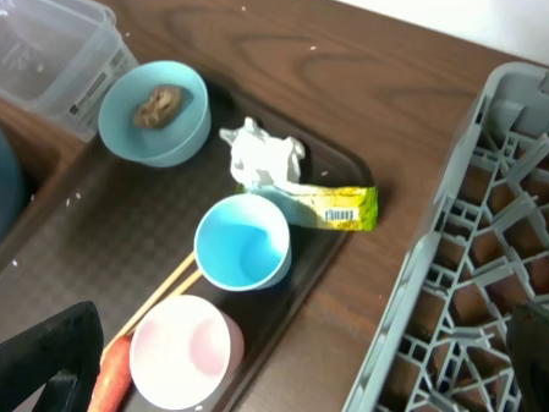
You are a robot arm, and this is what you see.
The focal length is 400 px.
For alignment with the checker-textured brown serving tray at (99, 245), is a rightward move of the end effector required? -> No.
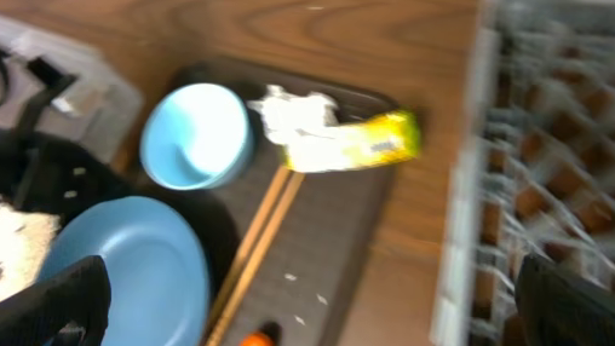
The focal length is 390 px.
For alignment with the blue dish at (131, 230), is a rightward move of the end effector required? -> No.
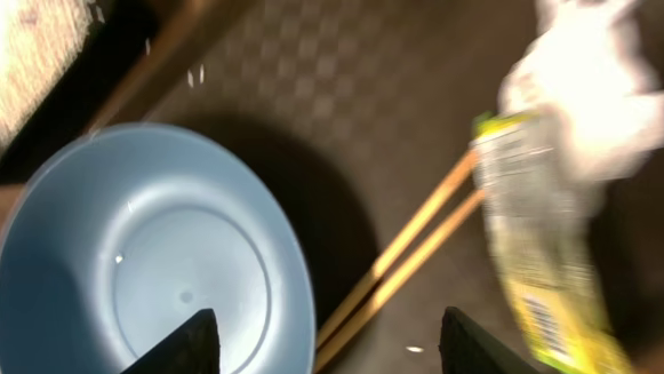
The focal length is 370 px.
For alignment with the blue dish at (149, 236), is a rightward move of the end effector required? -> No.
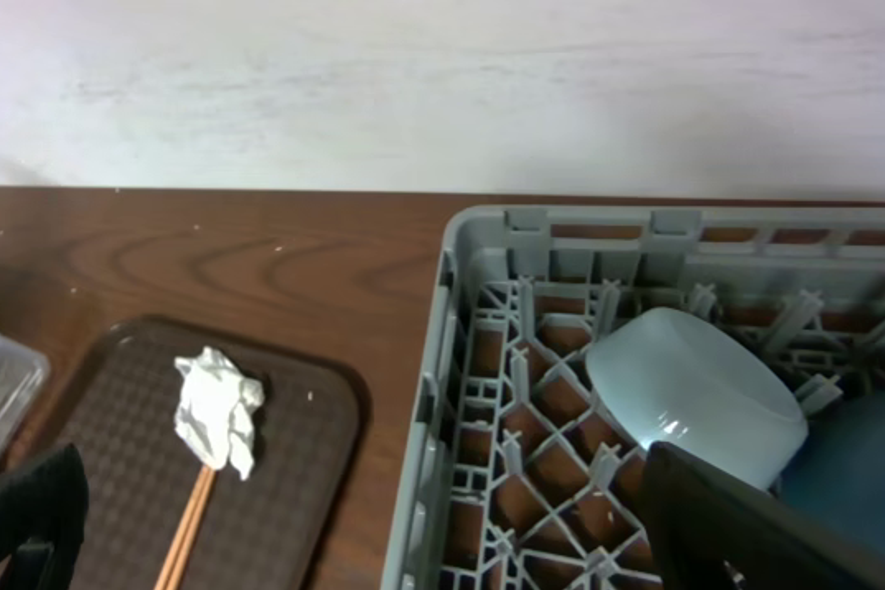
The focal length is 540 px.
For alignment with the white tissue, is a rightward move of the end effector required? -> No.
